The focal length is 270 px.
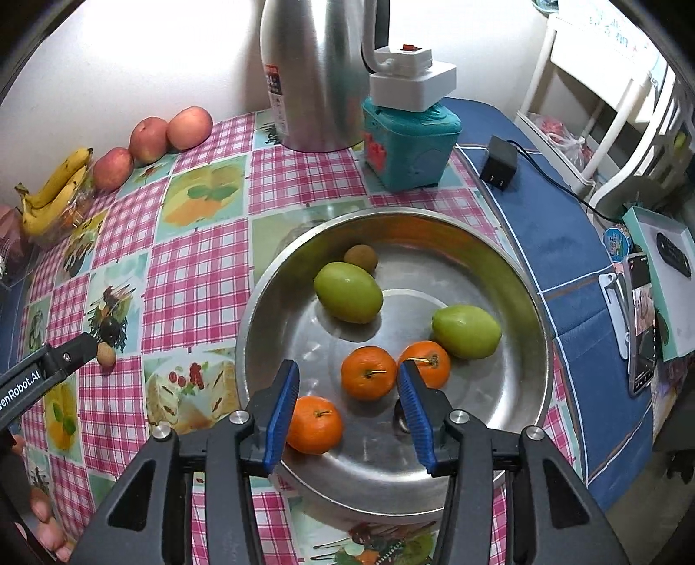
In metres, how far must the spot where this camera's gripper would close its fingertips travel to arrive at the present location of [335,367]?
0.067

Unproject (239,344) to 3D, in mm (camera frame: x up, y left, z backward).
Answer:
(-31, 72, -168)

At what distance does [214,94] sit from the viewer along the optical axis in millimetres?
296

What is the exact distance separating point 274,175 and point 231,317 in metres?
0.167

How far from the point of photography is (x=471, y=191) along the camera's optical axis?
0.266 meters

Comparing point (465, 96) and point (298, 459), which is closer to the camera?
point (298, 459)

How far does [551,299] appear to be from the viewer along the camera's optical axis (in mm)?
212

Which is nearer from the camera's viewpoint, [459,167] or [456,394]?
[456,394]

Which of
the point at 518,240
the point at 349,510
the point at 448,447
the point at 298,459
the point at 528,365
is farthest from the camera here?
the point at 518,240

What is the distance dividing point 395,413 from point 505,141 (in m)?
0.346

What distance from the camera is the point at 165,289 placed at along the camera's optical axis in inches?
8.65

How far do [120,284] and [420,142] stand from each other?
34.4 cm

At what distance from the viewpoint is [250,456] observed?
0.063 meters

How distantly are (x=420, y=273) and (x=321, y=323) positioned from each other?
0.093m

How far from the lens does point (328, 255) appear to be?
211 mm

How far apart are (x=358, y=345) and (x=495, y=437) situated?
13.8 centimetres

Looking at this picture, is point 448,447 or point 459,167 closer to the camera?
point 448,447

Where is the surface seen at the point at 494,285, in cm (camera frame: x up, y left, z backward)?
(1.2, -12.6, -20.2)

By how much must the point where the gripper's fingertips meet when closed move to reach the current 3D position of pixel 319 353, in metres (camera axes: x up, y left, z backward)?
(-0.005, 0.022, -0.069)

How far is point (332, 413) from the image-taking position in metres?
0.154

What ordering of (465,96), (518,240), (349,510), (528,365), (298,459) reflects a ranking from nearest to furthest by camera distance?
(349,510) → (298,459) → (528,365) → (518,240) → (465,96)

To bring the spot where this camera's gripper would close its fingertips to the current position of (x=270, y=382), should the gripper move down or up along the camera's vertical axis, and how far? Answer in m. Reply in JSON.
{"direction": "down", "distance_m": 0.022}

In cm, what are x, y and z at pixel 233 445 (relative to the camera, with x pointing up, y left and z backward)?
(-4.1, 3.1, -6.2)

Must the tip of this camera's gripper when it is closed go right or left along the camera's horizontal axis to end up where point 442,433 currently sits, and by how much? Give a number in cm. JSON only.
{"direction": "right", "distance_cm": 2.8}

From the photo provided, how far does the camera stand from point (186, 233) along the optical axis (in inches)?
9.63

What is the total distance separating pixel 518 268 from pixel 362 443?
0.185m

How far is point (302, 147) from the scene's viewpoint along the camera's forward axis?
285mm
